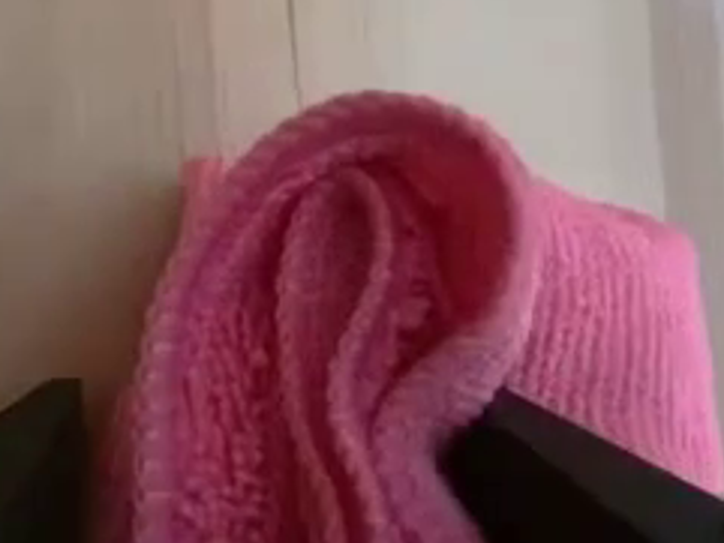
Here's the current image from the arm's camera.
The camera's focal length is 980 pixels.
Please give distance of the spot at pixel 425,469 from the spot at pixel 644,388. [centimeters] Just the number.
3.5
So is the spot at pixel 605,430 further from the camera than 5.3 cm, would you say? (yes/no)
Yes
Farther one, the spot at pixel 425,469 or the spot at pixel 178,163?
spot at pixel 178,163
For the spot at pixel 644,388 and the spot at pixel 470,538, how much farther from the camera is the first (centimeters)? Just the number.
2.5
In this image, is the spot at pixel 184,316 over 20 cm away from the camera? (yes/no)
No
